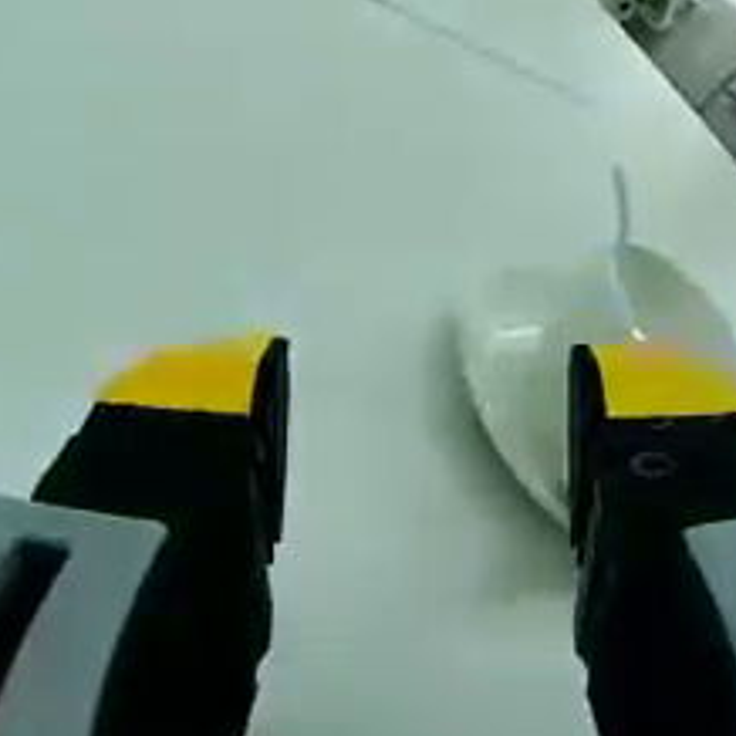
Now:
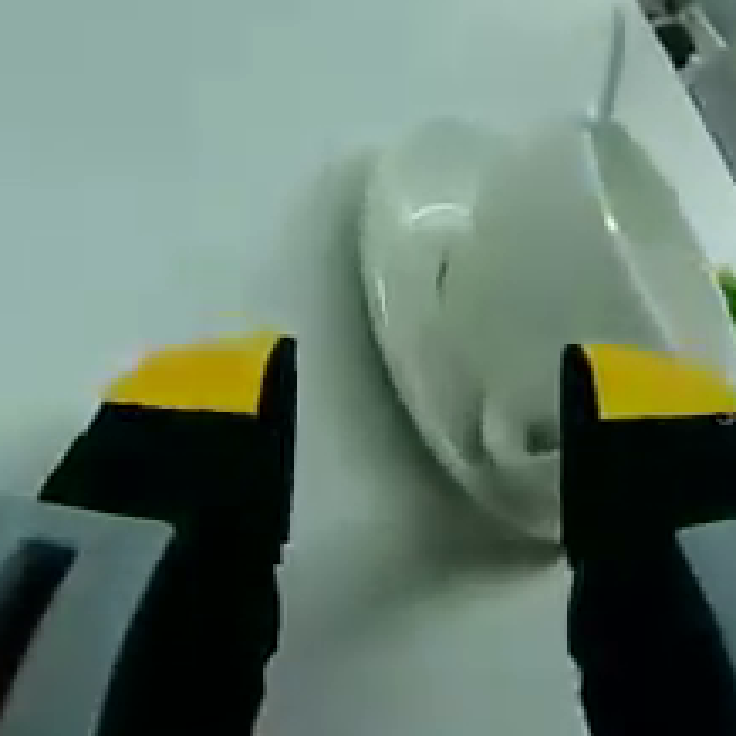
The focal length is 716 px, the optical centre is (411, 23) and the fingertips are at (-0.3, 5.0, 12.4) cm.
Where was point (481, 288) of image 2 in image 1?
[556, 390]
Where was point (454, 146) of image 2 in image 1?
[522, 289]
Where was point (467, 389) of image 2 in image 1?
[558, 464]
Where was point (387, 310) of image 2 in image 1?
[494, 423]
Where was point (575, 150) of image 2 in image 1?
[606, 273]
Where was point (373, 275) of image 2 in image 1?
[482, 402]
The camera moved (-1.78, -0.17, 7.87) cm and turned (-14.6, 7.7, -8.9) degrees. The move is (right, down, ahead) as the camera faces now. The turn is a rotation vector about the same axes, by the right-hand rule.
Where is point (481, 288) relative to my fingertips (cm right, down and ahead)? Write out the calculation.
In image 1: (556, 390)
Lens distortion: too large to triangulate
Depth by eye ≈ 17.8 cm
Right of the camera ≈ 1.8 cm
Down from the camera ≈ 7.0 cm
Offset = (right, down, depth) - fingertips = (1.8, 7.0, 17.8) - (-0.3, 5.0, 12.4) = (2.1, 2.0, 5.4) cm
Between the fingers? no
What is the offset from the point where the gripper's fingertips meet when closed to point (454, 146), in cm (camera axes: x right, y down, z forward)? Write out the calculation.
In image 1: (522, 289)
Lens distortion: too large to triangulate
Depth by eye ≈ 24.8 cm
Right of the camera = (x - centre x) * depth / focal length = (454 - 411) * 24.8 / 716 = 1.5 cm
Down from the camera = (y - centre y) * depth / focal length = (146 - 23) * 24.8 / 716 = 4.3 cm
Offset = (right, down, depth) - fingertips = (1.5, 4.3, 24.8) - (-0.3, 5.0, 12.4) = (1.8, -0.7, 12.4) cm
Between the fingers? no
